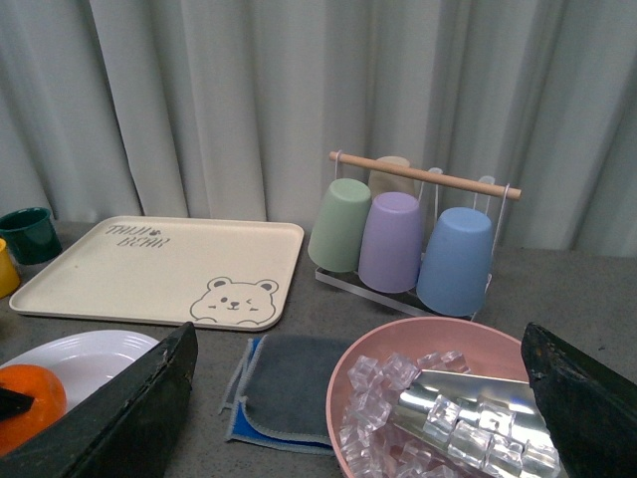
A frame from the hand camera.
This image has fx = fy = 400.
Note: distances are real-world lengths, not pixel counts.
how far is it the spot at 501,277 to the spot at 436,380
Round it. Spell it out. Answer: thirty-four centimetres
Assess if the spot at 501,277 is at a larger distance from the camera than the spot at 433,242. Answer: yes
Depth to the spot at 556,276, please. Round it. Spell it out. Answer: sixty centimetres
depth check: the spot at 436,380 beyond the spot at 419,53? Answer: no
